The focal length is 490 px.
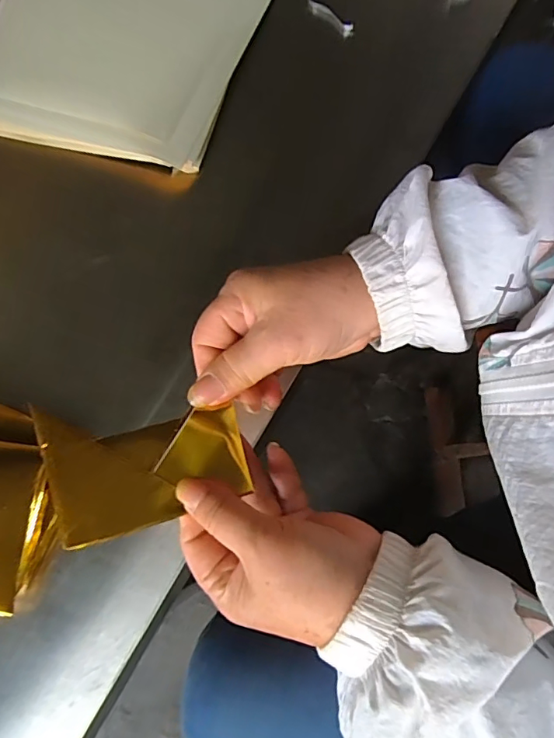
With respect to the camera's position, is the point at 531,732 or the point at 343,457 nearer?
the point at 531,732

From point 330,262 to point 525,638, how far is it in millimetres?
193

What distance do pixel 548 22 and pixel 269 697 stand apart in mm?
700

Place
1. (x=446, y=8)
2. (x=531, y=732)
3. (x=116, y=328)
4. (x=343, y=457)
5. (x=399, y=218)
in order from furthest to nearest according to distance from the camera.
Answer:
(x=343, y=457)
(x=446, y=8)
(x=116, y=328)
(x=399, y=218)
(x=531, y=732)

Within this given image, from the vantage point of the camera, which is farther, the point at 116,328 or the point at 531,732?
the point at 116,328

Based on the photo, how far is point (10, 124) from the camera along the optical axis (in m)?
0.41

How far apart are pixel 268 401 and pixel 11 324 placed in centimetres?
21.4

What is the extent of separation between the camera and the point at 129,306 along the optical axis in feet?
1.25

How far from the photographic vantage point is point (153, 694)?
759 millimetres

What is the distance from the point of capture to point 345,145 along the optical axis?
42.0cm

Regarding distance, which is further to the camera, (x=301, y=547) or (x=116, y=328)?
(x=116, y=328)

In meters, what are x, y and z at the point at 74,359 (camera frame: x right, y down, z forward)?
(-0.142, -0.008, 0.365)

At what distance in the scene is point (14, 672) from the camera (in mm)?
320

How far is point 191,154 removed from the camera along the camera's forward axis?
0.39 metres

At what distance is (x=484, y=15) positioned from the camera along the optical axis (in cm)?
41.3

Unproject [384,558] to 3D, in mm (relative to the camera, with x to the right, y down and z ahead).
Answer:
(51, 88, 228)

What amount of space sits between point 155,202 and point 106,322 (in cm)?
10.5

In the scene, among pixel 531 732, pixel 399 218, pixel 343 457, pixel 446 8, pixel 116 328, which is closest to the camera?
pixel 531 732

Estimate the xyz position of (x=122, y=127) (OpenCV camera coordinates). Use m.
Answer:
(-0.117, -0.186, 0.383)

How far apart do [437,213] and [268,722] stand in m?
0.33

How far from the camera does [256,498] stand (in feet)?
0.89

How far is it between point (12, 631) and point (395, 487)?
22.93 inches

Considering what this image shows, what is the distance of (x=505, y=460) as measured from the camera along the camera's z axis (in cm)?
22.8
